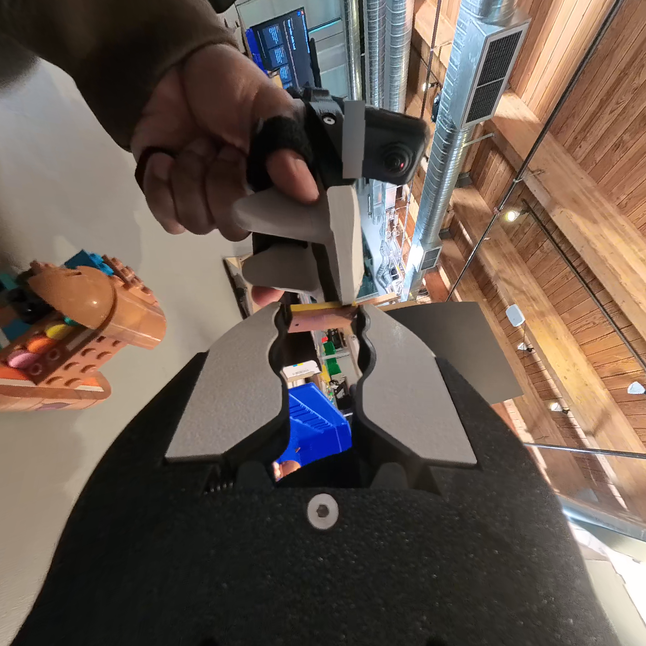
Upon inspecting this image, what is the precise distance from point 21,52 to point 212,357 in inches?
10.31

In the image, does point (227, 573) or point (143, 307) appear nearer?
point (227, 573)

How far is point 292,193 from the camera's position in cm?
12.8

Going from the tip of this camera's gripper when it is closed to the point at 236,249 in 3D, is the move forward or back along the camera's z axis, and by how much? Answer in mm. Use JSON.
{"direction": "forward", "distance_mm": 348}

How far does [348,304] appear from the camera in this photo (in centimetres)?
12.8

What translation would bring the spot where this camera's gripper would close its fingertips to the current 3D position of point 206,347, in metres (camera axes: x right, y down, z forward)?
(-0.125, 0.035, 0.147)

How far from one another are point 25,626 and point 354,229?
0.14 m

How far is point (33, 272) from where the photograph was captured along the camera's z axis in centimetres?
10.4

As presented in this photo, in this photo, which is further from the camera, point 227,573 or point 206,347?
point 206,347

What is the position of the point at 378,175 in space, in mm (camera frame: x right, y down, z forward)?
(45, -119, 219)

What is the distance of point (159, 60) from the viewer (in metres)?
0.14

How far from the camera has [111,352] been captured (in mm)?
124

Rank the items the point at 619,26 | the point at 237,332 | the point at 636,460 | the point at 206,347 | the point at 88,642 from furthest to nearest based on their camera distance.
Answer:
1. the point at 636,460
2. the point at 619,26
3. the point at 206,347
4. the point at 237,332
5. the point at 88,642

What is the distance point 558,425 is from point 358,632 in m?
5.18

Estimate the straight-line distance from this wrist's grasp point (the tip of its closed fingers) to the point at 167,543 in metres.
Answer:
0.11

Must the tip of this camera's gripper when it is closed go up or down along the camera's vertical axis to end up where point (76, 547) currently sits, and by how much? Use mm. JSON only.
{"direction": "down", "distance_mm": 48}

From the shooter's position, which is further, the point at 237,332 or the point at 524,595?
the point at 237,332

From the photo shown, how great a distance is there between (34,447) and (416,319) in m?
0.71

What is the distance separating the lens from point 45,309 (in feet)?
0.35

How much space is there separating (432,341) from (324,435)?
0.38m

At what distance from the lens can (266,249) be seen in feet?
0.57

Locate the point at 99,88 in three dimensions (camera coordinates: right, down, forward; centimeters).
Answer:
(-12.1, -12.7, 14.7)

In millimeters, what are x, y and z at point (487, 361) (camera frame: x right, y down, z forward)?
(440, 103, 726)

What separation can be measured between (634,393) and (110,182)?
3781 mm

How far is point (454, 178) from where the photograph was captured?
332.5cm

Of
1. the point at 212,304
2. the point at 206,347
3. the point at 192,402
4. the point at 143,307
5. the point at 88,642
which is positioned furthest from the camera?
the point at 212,304

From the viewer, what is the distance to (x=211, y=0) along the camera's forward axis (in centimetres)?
305.5
